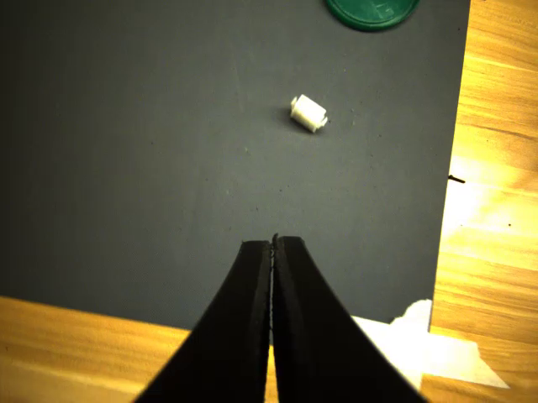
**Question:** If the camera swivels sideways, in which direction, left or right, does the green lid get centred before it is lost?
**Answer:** Right.

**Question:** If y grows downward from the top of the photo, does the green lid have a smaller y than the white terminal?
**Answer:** Yes.

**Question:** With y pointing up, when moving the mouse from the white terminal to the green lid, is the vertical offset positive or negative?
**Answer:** Positive.

